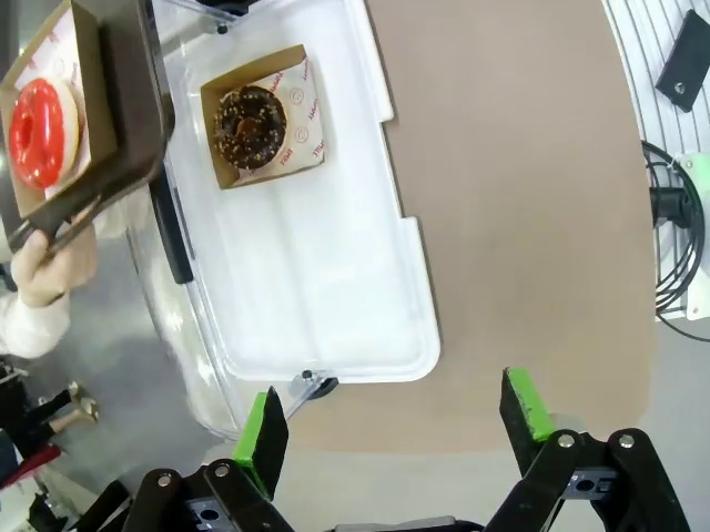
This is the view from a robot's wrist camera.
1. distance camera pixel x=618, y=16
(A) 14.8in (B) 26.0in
A
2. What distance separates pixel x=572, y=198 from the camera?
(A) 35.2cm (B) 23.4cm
A
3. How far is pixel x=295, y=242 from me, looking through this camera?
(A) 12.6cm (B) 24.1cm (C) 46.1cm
C
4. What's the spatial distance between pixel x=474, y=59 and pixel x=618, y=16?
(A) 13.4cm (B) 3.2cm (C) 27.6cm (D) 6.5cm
C
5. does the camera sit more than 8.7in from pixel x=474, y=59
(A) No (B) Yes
B
